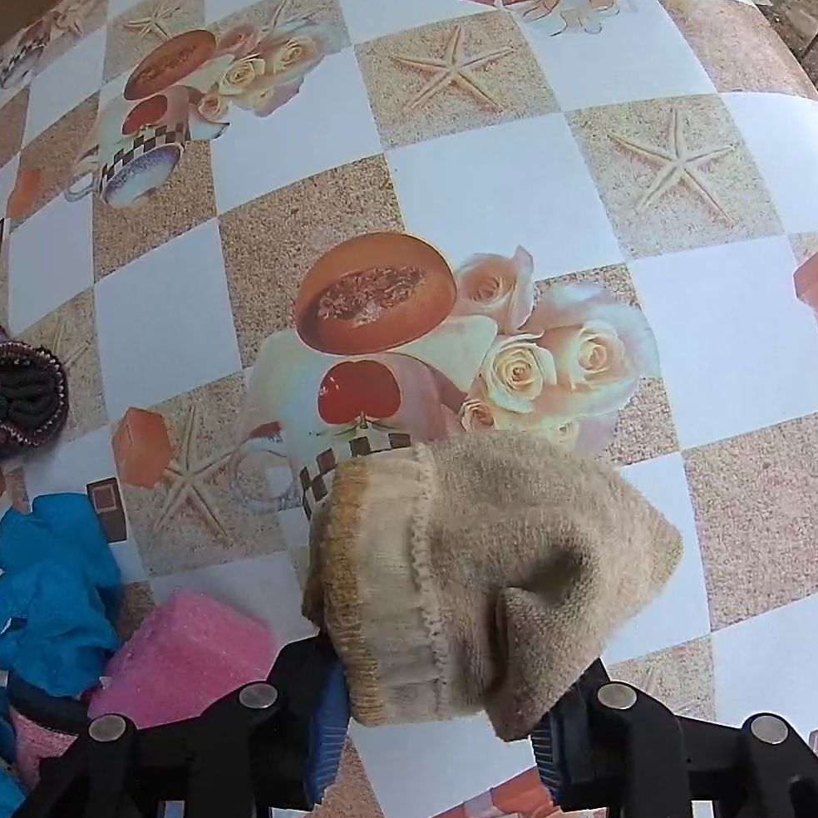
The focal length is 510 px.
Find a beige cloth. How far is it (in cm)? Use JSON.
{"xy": [472, 568], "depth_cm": 8.4}
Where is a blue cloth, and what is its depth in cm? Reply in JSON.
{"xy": [51, 602], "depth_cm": 12.2}
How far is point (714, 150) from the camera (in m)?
0.142
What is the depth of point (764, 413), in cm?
14.7
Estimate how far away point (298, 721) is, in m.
0.075
